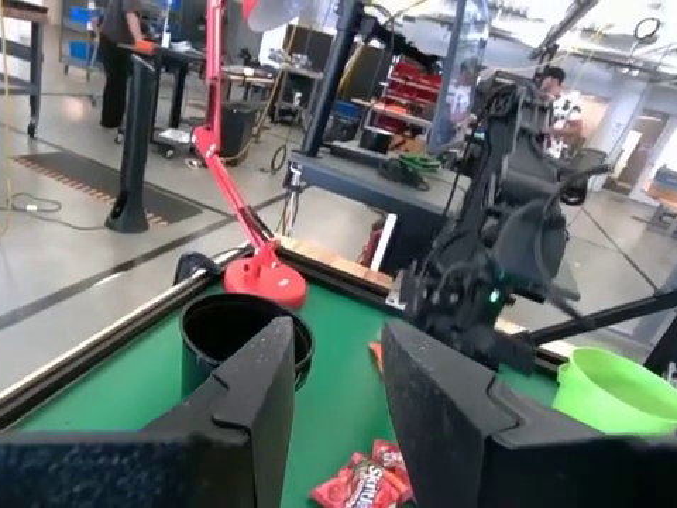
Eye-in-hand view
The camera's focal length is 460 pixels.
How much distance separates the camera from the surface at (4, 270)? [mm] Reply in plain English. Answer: Measured from the camera, the surface at (4, 270) is 2010 mm away.
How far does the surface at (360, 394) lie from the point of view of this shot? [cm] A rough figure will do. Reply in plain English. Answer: The surface at (360, 394) has a depth from the camera of 62 cm.
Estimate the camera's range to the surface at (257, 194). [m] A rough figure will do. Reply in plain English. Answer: The distance from the camera to the surface at (257, 194) is 4.11 m.
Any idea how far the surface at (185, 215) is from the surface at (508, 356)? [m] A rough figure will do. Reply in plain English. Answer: The distance separating the surface at (185, 215) and the surface at (508, 356) is roughly 3.04 m.
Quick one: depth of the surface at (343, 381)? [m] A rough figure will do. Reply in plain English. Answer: The distance between the lens and the surface at (343, 381) is 0.63 m.
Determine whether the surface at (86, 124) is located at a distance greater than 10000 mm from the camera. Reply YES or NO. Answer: NO
